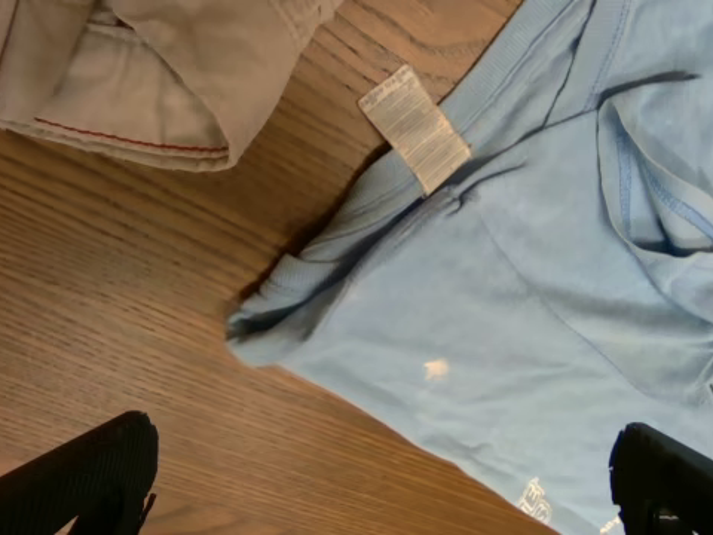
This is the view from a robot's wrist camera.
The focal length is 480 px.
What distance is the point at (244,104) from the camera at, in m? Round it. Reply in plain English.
In camera coordinates, the point at (244,104) has a depth of 0.14m.
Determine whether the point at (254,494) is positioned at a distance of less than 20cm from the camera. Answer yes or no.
no
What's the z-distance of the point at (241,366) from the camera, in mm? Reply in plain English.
The estimated depth of the point at (241,366) from the camera is 237mm.
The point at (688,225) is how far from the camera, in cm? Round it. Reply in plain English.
The point at (688,225) sits 23cm from the camera.
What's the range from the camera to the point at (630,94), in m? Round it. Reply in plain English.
In this image, the depth of the point at (630,94) is roughly 0.21m.
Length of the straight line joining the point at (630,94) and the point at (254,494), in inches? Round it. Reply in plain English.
A string stretched from the point at (630,94) to the point at (254,494) would measure 11in.
